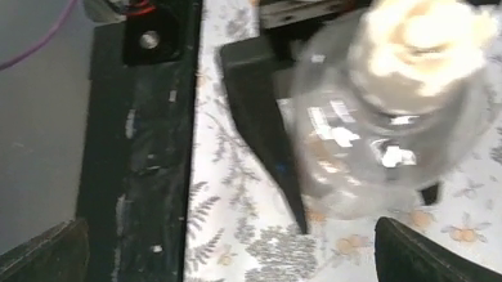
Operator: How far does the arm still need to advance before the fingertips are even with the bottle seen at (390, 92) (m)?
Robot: 0.02
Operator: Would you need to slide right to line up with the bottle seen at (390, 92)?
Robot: Yes
